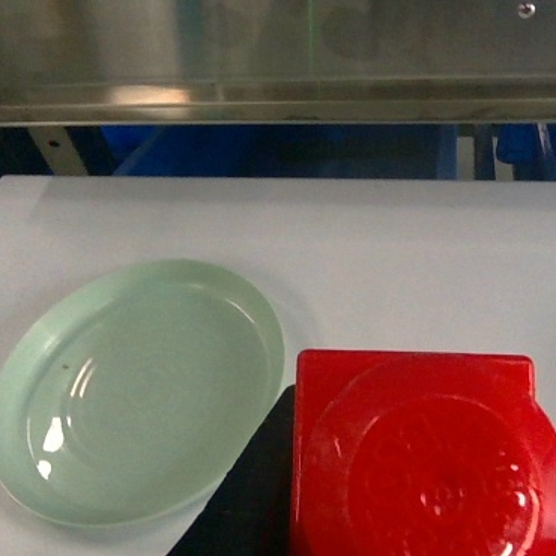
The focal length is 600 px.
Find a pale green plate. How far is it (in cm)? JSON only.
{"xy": [139, 388], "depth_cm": 37.1}
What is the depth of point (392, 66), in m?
0.372
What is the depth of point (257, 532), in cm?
6.8
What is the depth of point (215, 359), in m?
0.378
